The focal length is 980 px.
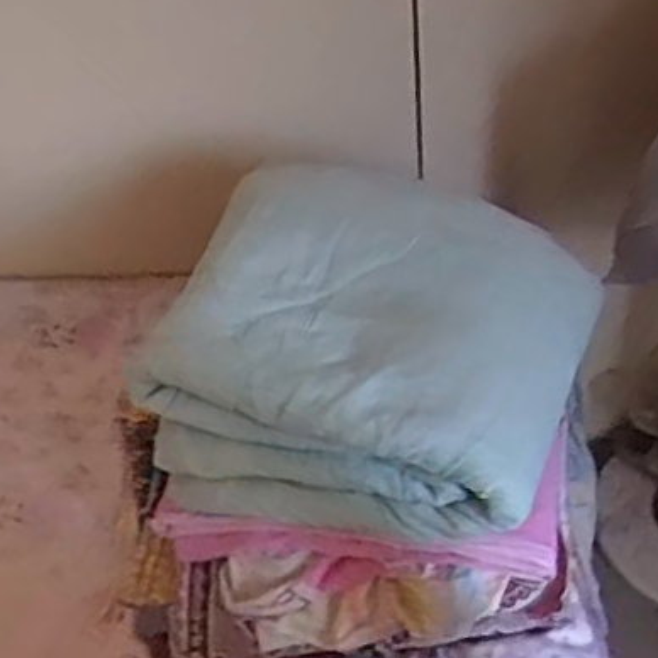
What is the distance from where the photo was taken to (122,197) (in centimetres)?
136.0

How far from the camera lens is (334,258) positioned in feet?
3.27

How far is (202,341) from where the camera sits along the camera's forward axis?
95.9cm

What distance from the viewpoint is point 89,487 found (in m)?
1.22

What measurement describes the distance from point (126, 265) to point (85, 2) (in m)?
0.39

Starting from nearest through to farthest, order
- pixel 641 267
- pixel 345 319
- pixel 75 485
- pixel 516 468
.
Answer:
pixel 516 468
pixel 345 319
pixel 641 267
pixel 75 485

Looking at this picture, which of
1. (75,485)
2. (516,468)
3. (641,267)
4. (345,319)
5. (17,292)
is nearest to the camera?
(516,468)

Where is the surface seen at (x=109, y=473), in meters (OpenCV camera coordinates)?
(-0.272, 0.180, 1.224)

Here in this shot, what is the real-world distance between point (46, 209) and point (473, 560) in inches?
31.25

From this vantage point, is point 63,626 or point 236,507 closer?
point 236,507

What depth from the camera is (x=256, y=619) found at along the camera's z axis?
1018 millimetres

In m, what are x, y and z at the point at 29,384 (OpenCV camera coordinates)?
(-0.398, 0.074, 1.322)

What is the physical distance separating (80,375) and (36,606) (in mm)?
318

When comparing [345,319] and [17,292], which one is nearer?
[345,319]

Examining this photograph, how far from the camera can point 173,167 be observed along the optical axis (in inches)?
51.75

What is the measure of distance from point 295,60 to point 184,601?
653 millimetres

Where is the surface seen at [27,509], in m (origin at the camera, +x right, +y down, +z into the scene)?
(-0.369, 0.222, 1.213)

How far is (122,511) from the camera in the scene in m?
1.18

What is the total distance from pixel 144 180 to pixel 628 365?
73.0 cm

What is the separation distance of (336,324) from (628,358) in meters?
0.61

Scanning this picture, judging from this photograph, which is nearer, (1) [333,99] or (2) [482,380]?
(2) [482,380]

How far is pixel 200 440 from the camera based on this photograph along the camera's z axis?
3.218ft

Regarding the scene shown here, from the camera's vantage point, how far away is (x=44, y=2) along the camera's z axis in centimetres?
119.4
